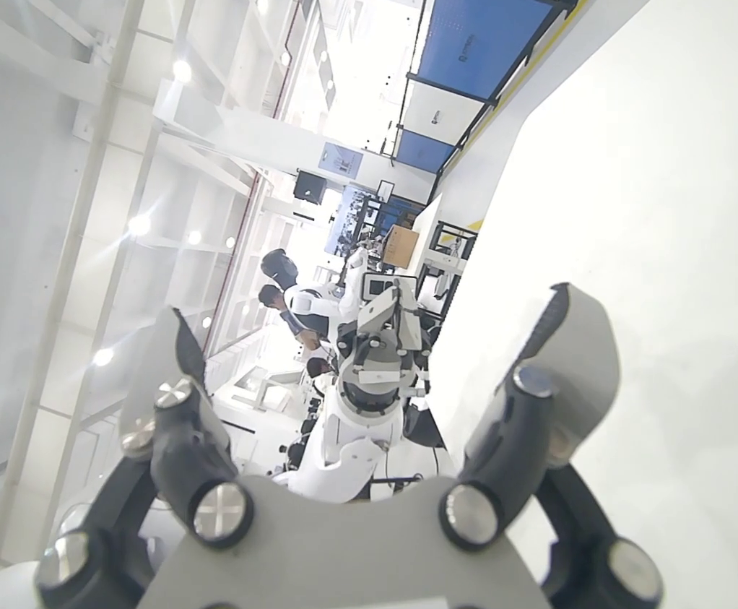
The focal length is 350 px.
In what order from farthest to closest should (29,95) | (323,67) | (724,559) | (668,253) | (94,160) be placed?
(323,67)
(94,160)
(29,95)
(668,253)
(724,559)

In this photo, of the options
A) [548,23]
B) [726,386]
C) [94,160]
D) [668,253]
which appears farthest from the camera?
[94,160]

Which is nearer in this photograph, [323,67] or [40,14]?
[40,14]

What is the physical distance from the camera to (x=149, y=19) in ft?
11.51

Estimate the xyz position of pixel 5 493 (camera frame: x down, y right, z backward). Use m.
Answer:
(2.150, -4.149, -3.610)

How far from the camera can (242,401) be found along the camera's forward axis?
560.6cm

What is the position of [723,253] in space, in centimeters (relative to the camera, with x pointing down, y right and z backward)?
(-3.1, 20.9, -19.8)

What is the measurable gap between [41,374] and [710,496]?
16.873 ft

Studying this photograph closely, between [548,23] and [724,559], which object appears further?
[548,23]

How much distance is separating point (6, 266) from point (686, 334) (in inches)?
182.54

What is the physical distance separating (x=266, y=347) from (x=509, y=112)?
5125 millimetres

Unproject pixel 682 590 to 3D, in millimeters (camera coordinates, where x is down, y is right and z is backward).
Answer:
(138, 151, -168)

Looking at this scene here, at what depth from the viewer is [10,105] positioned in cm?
260.1

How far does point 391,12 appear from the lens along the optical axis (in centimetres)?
490.8

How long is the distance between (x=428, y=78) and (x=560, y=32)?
1323 mm

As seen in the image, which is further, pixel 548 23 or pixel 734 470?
pixel 548 23

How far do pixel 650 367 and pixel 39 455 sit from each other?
5626mm

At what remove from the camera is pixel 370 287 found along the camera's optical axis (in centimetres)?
37.3

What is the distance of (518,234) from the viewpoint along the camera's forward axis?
48.6 cm

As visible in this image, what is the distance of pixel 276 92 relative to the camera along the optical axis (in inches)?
217.81

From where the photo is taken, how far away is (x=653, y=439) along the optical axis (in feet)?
0.68

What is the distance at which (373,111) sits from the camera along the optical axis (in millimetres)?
5343

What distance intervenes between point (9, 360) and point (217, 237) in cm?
315.7
